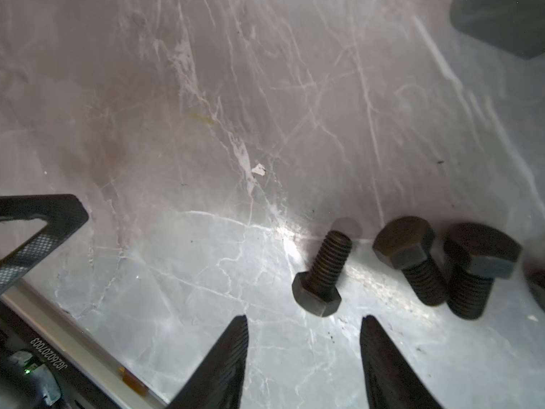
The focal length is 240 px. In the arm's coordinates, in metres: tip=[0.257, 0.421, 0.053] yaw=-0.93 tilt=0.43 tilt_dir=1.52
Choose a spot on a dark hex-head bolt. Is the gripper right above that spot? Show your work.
Dark hex-head bolt: at (482, 254)
Spot straight below the gripper: (313, 302)
Error right in the picture ≈ 0.062 m
Error up in the picture ≈ 0.031 m
Picture right, in the arm's axes = (cos(yaw), sin(yaw)) = (cos(-0.93), sin(-0.93)) = (0.598, -0.802)
Picture up, in the arm's axes = (-sin(yaw), cos(yaw)) = (0.802, 0.598)
Move = error right × picture right + error up × picture up = 0.062 × (0.598, -0.802) + 0.031 × (0.802, 0.598) = (0.062, -0.031) m
New position = tip + move = (0.257, 0.421) + (0.062, -0.031) = (0.319, 0.390) m
Distance to move = √(0.062² + (-0.031)²) = 0.069 m
Lined up (within 0.02 m)? 0.069 ≥ 0.02, so no
